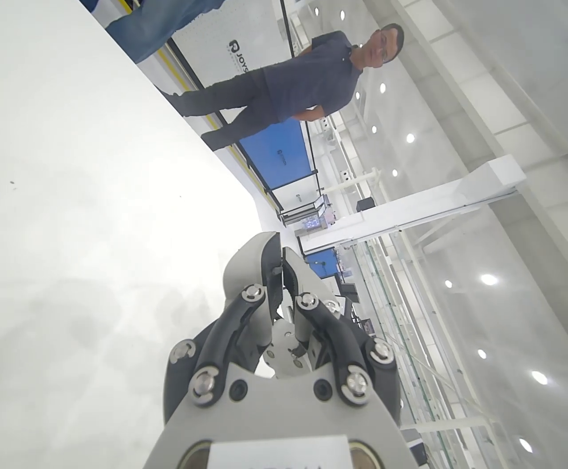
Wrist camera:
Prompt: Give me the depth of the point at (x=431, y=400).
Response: Relative to the camera, the point at (x=431, y=400) sits at a depth of 4.17 m.

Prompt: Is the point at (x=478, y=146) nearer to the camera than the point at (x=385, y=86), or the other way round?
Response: Between the point at (x=385, y=86) and the point at (x=478, y=146), the one that comes first in depth is the point at (x=478, y=146).

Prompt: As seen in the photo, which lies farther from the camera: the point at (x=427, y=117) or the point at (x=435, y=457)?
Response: Comparing the point at (x=435, y=457) and the point at (x=427, y=117), the more distant object is the point at (x=435, y=457).

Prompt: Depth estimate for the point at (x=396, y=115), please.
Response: In camera coordinates, the point at (x=396, y=115) has a depth of 3.88 m.

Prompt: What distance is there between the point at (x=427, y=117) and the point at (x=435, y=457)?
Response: A straight line from the point at (x=427, y=117) to the point at (x=435, y=457) would be 6.38 m long.

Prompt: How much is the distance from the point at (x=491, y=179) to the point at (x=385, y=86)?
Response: The direct distance between the point at (x=491, y=179) and the point at (x=385, y=86) works out to 3.16 m.

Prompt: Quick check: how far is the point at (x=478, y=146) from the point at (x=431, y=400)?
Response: The real-world distance between the point at (x=478, y=146) and the point at (x=431, y=400) is approximately 4.90 m.

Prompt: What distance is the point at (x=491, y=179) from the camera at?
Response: The estimated depth of the point at (x=491, y=179) from the camera is 2.07 m.

